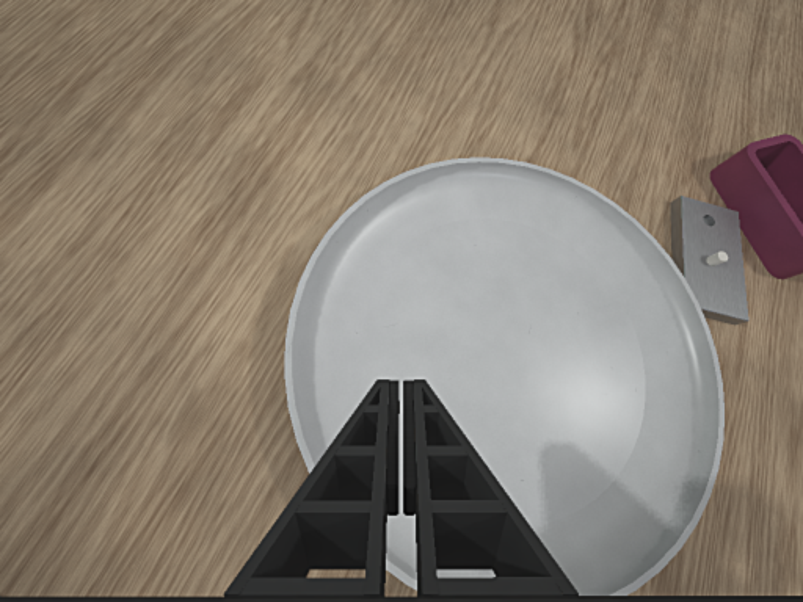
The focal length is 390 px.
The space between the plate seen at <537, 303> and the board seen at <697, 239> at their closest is 0.9 centimeters.
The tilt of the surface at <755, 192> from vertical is 0 degrees.
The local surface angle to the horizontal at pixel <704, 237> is 0 degrees.
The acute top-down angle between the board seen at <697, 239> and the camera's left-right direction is 78 degrees.
